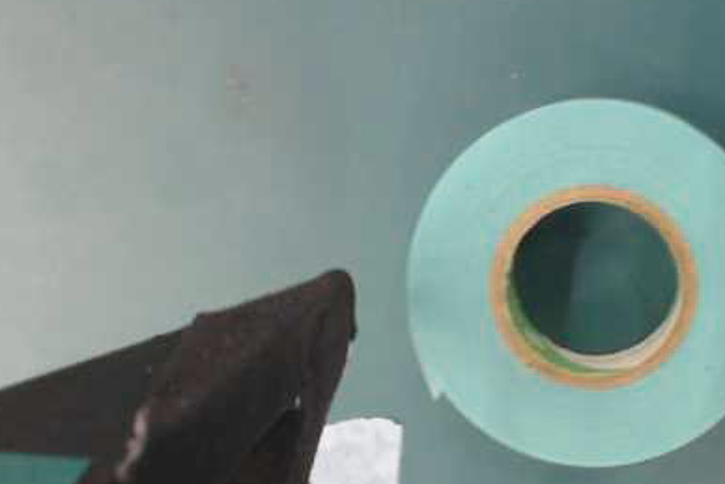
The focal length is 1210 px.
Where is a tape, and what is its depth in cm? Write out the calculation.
Position in the image: (567, 406)
Opposite edges: (562, 461), (620, 101)
Apparent span = sqrt((620 - 562)^2 + (461 - 101)^2) = 365 px
Real span ≈ 5.3 cm
Depth = focal length * real span / apparent span = 1210 * 5.3 / 365 = 17.6 cm
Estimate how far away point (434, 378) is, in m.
0.181
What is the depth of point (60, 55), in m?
0.191
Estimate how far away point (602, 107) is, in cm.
17.1
